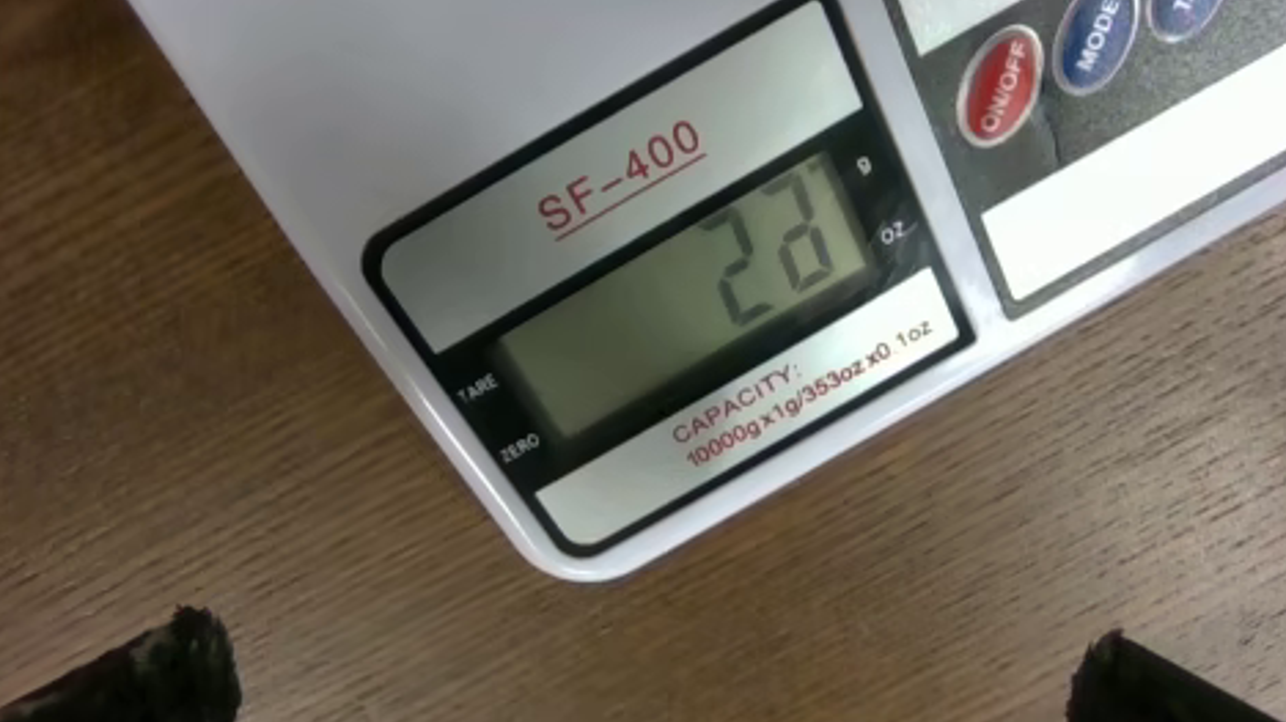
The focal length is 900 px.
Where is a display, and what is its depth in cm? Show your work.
Pixel: (773, 251)
Edge pixels: (529, 390), (849, 209)
Size in the image = √((849 - 529)² + (390 - 209)²) = 368 px
True size ≈ 5.0 cm
Depth = focal length · true size / size in the image = 900 · 5.0 / 368 = 12.2 cm
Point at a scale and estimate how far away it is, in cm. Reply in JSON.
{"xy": [713, 144], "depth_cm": 11.4}
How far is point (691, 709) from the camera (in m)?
0.159
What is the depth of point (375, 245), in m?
0.111
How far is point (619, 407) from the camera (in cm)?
12.5
